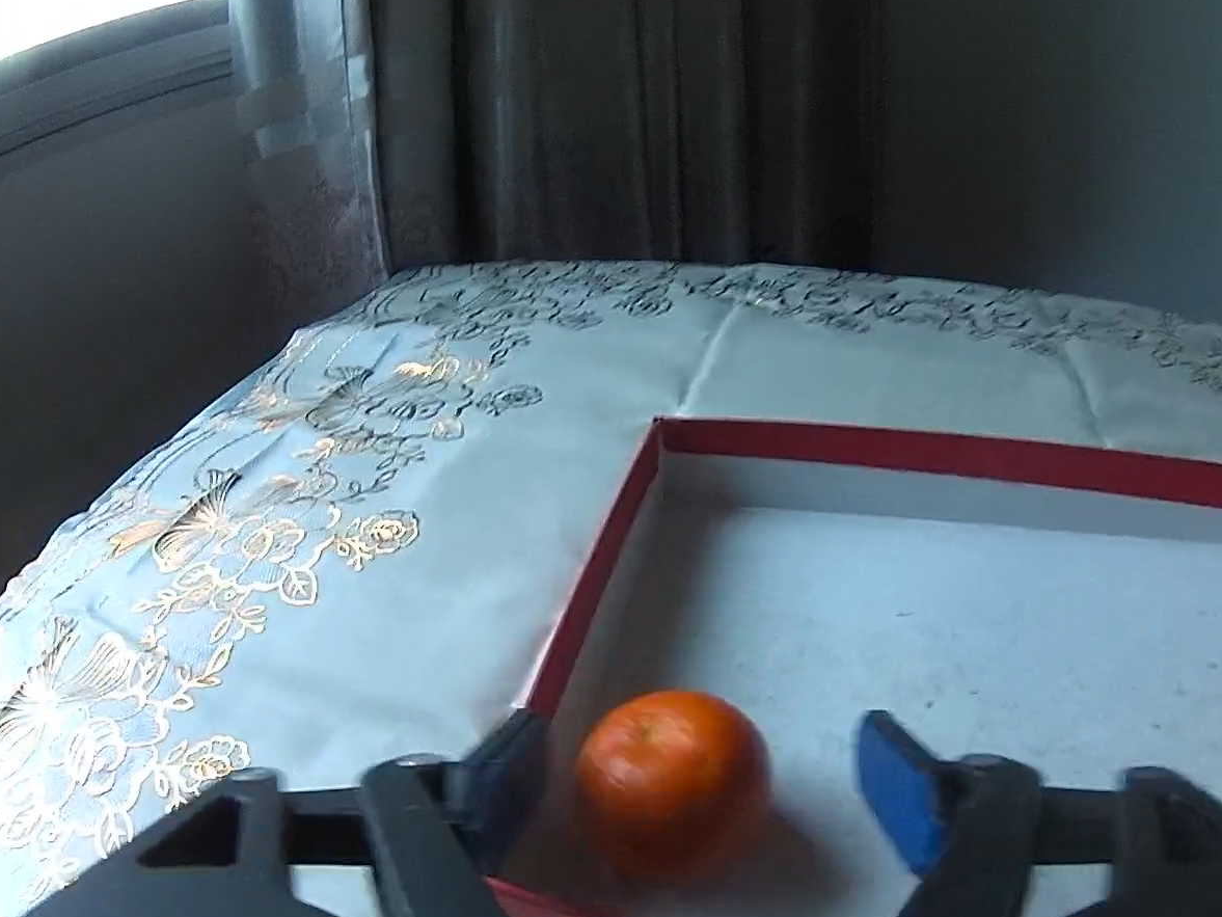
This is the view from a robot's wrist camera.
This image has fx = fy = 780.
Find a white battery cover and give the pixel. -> No white battery cover visible
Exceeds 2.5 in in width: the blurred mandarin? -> No
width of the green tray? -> Not in this picture
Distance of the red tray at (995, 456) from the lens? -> 10.5 in
